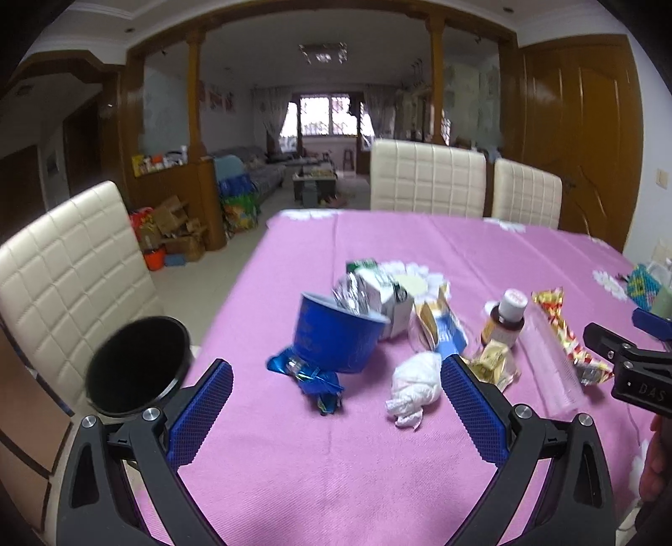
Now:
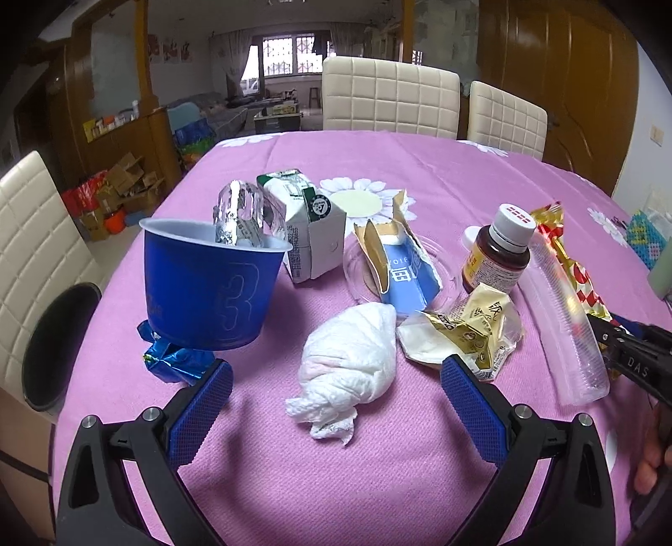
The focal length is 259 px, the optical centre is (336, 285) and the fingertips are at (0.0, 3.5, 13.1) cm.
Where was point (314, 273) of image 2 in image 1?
[392, 334]
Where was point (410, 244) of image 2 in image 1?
[449, 317]
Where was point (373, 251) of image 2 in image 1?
[427, 321]
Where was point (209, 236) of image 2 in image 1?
[339, 307]
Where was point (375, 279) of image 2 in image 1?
[428, 338]
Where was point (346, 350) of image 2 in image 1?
[419, 374]
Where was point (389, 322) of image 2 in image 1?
[438, 362]
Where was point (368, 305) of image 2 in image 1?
[426, 353]
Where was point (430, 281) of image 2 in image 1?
[461, 340]
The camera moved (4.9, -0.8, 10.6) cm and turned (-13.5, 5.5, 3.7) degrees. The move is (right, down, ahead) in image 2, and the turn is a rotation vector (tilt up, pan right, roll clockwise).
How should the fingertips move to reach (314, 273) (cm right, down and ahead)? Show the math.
Match in image 1: (392, 334)
Lens distortion: small
Without the rotation = (392, 334) rotated by (13.5, -5.5, -3.7) degrees = (367, 269)
Parallax in x = 367 - 314 = 53 px
Pixels from centre = 367 - 336 = 31 px
Depth = (focal length * move right - pixels from centre * move ahead) / parallax = (259 * 4.9 - 31 * 10.6) / 53 = (1269.1 - 328.6) / 53 = 940.5 / 53 = 17.7 cm
Right of the camera = (x - centre x) * depth / focal length = (314 - 336) * 17.7 / 259 = -1.5 cm
Down from the camera = (y - centre y) * depth / focal length = (273 - 285) * 17.7 / 259 = -0.8 cm
Offset = (right, down, depth) - fingertips = (-1.5, -0.8, 17.7) - (0.0, 3.5, 13.1) = (-1.5, -4.3, 4.6) cm
Would closing now pinch that exact spot? no
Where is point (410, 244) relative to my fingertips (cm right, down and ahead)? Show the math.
Match in image 1: (449, 317)
Lens distortion: too large to triangulate
Estimated depth ≈ 16.6 cm
Right of the camera ≈ 4.9 cm
Down from the camera ≈ -2.7 cm
Offset = (right, down, depth) - fingertips = (4.9, -2.7, 16.6) - (0.0, 3.5, 13.1) = (4.9, -6.2, 3.5) cm
Would closing now pinch that exact spot? no
